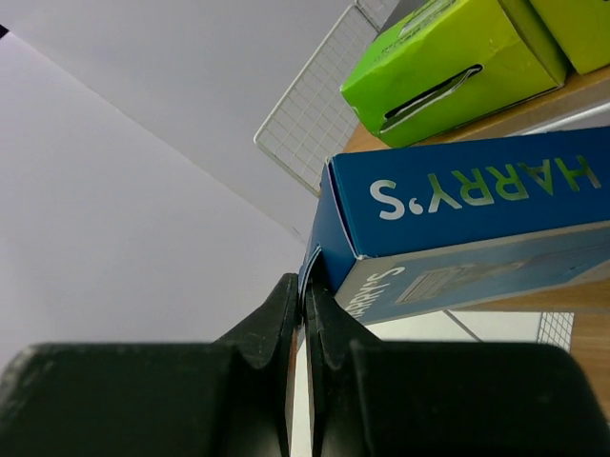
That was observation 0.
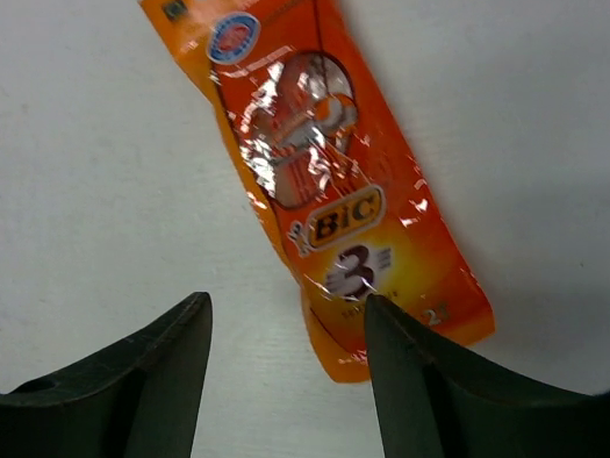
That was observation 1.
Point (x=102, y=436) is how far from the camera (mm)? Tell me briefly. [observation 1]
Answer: I'd estimate 66 mm.
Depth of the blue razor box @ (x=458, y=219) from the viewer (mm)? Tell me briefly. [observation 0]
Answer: About 98 mm from the camera.
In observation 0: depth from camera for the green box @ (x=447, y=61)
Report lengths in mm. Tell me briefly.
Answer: Roughly 162 mm.
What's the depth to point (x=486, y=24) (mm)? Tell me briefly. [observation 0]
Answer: It's about 145 mm away.
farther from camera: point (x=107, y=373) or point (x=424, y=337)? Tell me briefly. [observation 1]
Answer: Point (x=424, y=337) is further.
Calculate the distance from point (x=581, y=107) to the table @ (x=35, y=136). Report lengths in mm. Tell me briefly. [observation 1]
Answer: The distance is about 259 mm.
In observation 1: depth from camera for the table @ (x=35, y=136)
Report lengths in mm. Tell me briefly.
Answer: Estimated at 245 mm.
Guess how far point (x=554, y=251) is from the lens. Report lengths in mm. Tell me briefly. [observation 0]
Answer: 114 mm from the camera.
